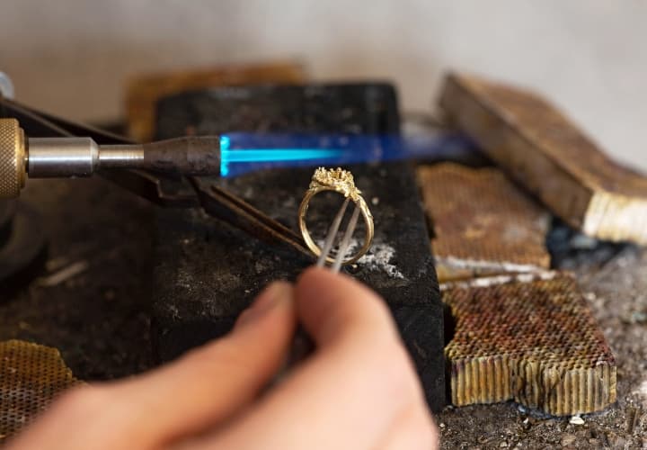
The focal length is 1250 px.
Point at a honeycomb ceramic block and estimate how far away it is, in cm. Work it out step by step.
Pixel: (527, 346)
Opposite edges: (443, 301), (614, 382)
Span in pixels = √((614 - 443)² + (382 - 301)²) = 189 px
True span ≈ 5.0 cm
Distance from the camera = focal length · true span / span in pixels = 1250 · 5.0 / 189 = 33.1 cm
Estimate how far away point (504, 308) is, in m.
0.35
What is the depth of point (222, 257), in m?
0.33
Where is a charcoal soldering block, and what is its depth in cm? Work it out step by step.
Pixel: (250, 265)
Opposite edges: (161, 211), (430, 262)
Span in pixels = √((430 - 161)² + (262 - 211)²) = 274 px
True span ≈ 7.4 cm
Distance from the camera = focal length · true span / span in pixels = 1250 · 7.4 / 274 = 33.8 cm
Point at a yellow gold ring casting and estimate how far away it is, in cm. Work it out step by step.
Pixel: (345, 190)
Opposite edges: (323, 167), (351, 263)
Span in pixels = √((351 - 323)² + (263 - 167)²) = 100 px
True span ≈ 2.5 cm
Distance from the camera = focal length · true span / span in pixels = 1250 · 2.5 / 100 = 31.2 cm
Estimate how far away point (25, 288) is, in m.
0.39
